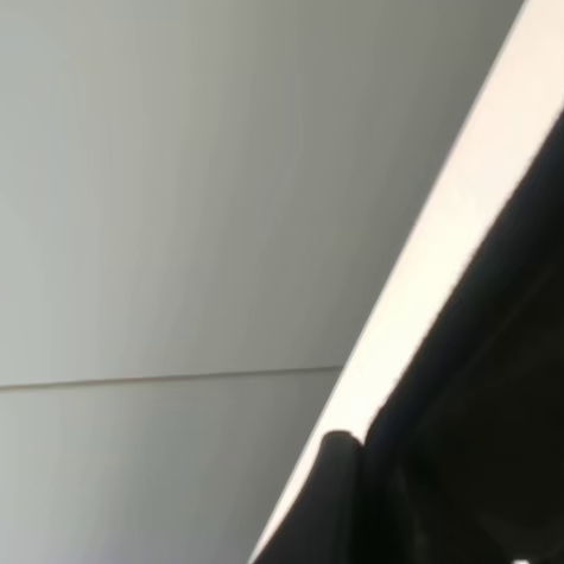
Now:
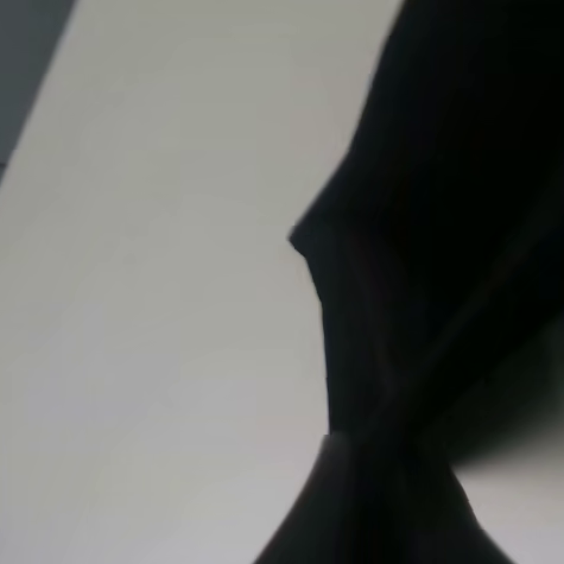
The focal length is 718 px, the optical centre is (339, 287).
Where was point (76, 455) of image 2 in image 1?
out of view
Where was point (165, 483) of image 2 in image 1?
out of view
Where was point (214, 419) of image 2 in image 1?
out of view
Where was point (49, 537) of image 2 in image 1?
out of view
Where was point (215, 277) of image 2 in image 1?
out of view
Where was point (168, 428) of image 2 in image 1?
out of view
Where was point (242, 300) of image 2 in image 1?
out of view
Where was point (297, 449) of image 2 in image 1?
out of view
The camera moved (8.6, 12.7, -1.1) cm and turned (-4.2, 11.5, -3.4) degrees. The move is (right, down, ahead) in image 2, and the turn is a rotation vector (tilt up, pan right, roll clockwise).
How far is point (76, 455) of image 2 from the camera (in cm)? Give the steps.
Same point in image 1: out of view, so can't triangulate
Depth by eye ≈ 44.3 cm
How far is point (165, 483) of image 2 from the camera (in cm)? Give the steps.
Same point in image 1: out of view, so can't triangulate
Depth by eye ≈ 41.2 cm
